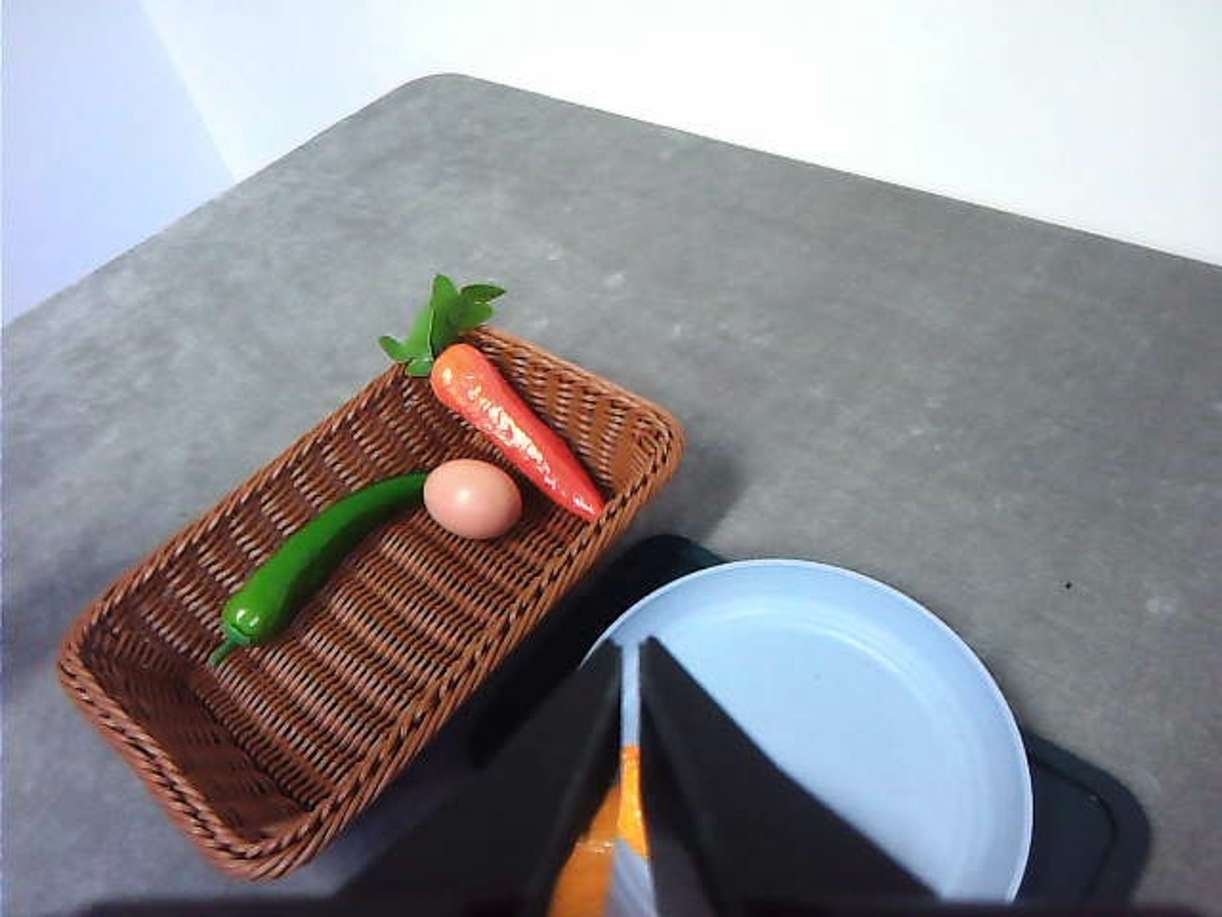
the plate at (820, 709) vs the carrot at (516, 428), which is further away carrot
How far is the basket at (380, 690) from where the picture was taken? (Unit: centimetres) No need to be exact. 44
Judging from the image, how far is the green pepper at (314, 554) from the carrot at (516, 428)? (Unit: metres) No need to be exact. 0.13
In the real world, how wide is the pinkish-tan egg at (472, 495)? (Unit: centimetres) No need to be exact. 5
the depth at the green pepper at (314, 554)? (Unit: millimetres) 470
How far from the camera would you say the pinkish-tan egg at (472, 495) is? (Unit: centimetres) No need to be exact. 47
